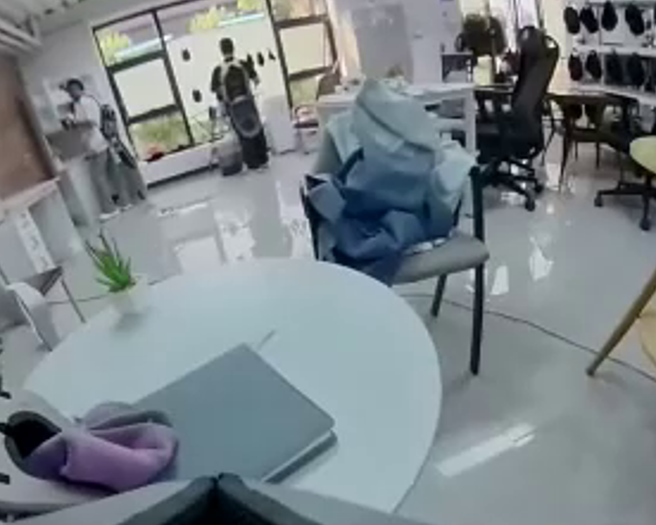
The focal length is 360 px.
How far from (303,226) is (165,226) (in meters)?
1.376

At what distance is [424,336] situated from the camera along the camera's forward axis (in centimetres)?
36.2

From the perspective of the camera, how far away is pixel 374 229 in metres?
0.991

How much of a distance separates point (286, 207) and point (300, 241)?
2.363ft

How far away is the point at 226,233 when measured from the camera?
2.696 m

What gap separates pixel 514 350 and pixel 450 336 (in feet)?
0.762

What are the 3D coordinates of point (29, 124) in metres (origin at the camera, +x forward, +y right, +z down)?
(3.328, -3.507, -1.852)

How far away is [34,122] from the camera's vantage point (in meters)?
3.323

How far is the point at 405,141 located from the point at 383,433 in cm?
100.3

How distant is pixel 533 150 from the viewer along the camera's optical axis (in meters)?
2.313

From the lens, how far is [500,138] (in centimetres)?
224.7

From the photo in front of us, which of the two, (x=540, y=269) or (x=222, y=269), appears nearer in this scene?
(x=222, y=269)

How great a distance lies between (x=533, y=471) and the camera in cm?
84.4

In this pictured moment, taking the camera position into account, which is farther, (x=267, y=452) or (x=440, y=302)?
(x=440, y=302)

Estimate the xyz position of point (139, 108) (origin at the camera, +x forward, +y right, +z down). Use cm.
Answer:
(391.6, -223.0, -200.4)

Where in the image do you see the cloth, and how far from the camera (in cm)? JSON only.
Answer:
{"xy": [101, 447], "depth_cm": 18.0}

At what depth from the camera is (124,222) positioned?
3.440 m

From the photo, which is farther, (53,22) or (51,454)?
(53,22)
